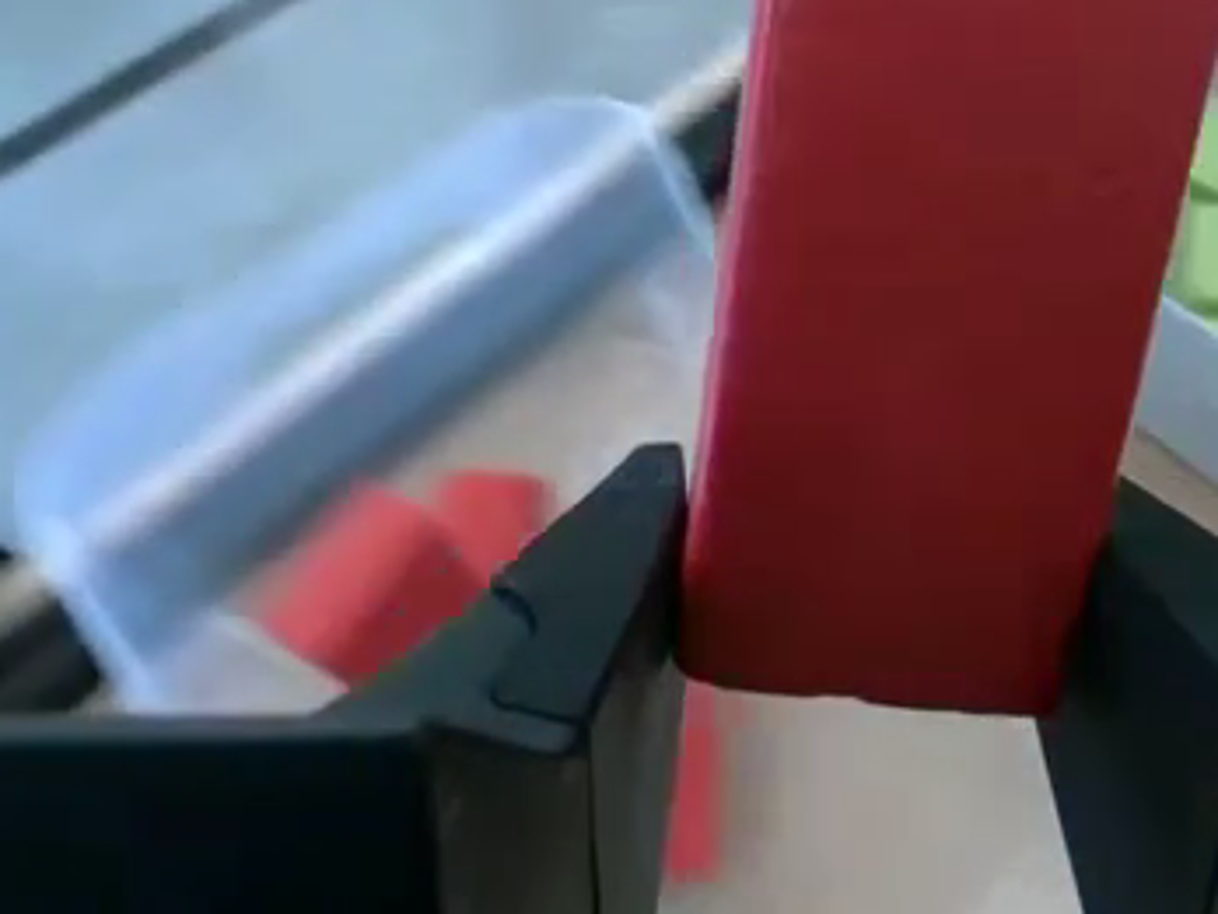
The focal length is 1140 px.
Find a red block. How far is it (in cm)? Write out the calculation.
Location: (960, 260)
Endpoints: (725, 238), (1154, 307)
Span in the image = √((1154 - 725)² + (307 - 238)²) = 435 px
True span ≈ 2.9 cm
Distance = focal length · true span / span in the image = 1140 · 2.9 / 435 = 7.6 cm
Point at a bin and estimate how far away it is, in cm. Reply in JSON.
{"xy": [292, 414], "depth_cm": 26.4}
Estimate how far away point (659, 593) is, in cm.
7.9
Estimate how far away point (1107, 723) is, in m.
0.080
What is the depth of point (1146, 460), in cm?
28.1
